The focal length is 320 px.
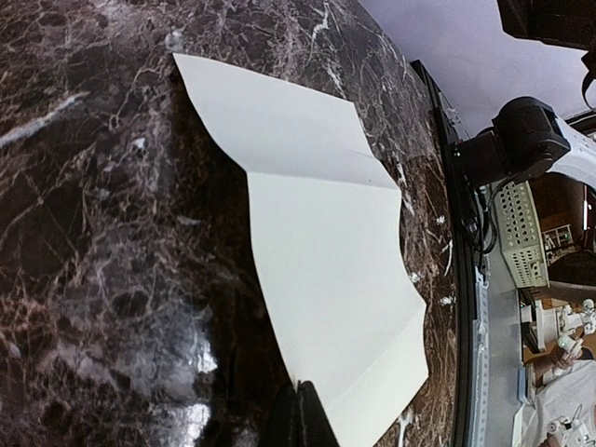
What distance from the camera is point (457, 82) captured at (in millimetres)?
476

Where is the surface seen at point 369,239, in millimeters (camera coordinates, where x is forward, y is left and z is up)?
(167, -42, -8)

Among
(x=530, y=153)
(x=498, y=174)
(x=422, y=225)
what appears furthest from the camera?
(x=498, y=174)

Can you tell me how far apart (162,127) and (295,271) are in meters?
0.073

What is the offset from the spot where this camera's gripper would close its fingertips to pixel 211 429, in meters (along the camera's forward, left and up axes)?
(-0.006, 0.028, -0.012)

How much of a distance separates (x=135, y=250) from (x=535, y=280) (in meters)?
0.769

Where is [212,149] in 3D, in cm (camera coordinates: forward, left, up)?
(11.7, 2.9, 2.9)

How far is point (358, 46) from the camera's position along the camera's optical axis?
0.268 metres

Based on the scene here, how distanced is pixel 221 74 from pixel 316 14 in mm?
151

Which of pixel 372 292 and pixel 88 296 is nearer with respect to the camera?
pixel 88 296

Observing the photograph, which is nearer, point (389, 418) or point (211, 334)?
point (211, 334)

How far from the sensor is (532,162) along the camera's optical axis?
0.274m

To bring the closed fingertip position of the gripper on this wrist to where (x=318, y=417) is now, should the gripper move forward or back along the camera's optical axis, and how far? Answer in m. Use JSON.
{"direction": "back", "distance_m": 0.023}

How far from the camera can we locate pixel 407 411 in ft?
0.544

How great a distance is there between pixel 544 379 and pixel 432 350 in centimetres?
94.8

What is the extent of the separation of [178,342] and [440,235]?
25.2 cm

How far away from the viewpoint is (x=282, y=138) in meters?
0.143

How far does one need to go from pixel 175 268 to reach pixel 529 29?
0.267m

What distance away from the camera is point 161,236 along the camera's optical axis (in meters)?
0.094

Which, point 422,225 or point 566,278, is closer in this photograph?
point 422,225

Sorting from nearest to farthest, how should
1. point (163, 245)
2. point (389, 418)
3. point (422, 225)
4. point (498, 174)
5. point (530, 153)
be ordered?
point (163, 245), point (389, 418), point (422, 225), point (530, 153), point (498, 174)

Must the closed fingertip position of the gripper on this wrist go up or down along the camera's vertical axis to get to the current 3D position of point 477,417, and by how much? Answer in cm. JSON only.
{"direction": "down", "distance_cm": 14.9}

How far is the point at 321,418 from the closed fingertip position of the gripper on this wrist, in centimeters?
2.5

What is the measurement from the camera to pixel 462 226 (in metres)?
0.315

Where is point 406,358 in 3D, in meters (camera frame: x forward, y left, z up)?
(0.173, -0.070, -0.081)

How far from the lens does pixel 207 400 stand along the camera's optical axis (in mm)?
89

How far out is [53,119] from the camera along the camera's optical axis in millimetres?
75
